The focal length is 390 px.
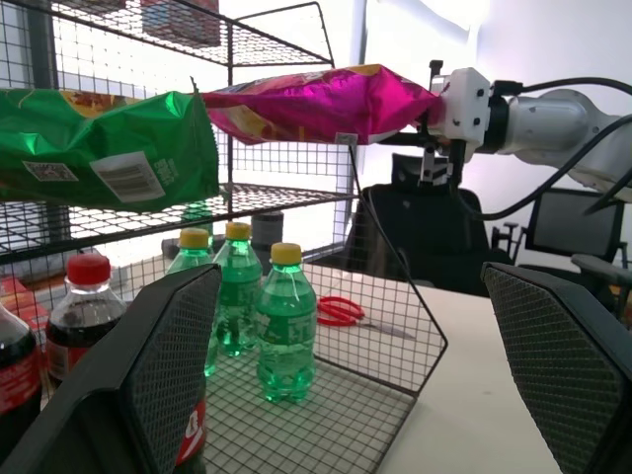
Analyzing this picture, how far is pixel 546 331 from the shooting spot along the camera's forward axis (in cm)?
7.6

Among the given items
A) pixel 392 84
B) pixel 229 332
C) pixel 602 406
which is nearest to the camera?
pixel 602 406

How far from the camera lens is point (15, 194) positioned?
0.577 feet

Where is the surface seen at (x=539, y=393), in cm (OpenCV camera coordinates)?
(4.6, 3.1, 7.8)

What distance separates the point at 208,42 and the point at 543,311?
1.397ft

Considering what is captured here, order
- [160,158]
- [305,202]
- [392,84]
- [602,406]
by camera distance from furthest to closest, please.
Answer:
[305,202] > [392,84] > [160,158] > [602,406]

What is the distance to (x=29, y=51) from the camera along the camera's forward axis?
744 mm

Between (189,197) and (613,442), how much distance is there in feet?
0.67

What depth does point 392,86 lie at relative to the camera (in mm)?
268

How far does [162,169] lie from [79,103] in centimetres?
4.6

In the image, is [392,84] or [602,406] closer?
[602,406]

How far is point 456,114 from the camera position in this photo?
29.5cm

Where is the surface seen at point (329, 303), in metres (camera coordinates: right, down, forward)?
(0.025, 0.105, 0.642)

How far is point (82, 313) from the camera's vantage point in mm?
291

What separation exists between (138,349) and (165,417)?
1.6 cm

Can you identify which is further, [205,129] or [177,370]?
[205,129]

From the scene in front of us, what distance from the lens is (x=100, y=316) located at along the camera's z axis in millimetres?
296

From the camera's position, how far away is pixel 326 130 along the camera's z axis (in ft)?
0.88

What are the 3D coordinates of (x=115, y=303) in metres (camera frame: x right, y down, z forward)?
(-0.159, 0.051, 0.308)

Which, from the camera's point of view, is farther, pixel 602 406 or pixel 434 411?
pixel 434 411

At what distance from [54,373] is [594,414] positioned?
341 mm

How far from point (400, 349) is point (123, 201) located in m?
0.41

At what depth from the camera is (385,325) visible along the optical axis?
576mm
